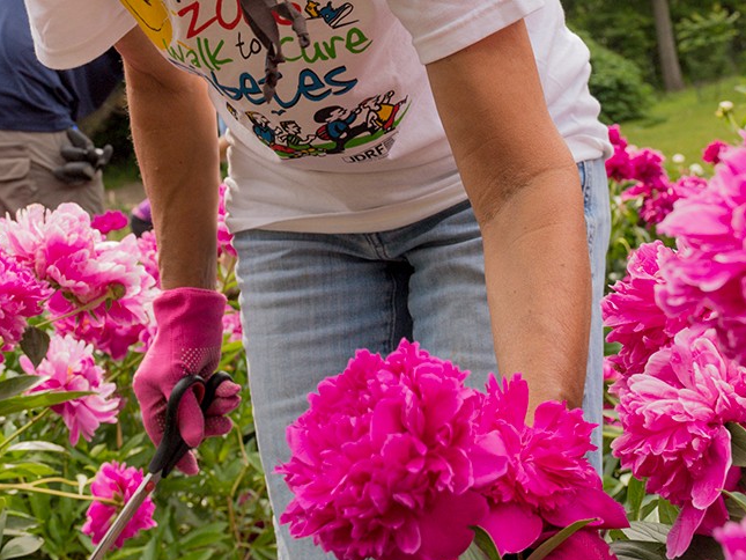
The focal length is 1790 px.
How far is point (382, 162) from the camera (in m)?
1.330
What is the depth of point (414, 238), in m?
1.350
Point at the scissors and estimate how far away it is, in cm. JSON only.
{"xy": [157, 462], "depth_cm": 141.2}
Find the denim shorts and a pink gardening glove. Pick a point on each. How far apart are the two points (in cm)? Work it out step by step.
Denim shorts: pixel (376, 314), depth ≈ 140.8 cm
Pink gardening glove: pixel (179, 361), depth ≈ 146.4 cm
Offset in the image plane ≈ 16.5 cm
Depth offset = 146.4 - 140.8 = 5.6 cm
Distance = sqrt(offset in the image plane^2 + depth offset^2) = sqrt(16.5^2 + 5.6^2) = 17.4 cm
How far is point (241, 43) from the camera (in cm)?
125.6
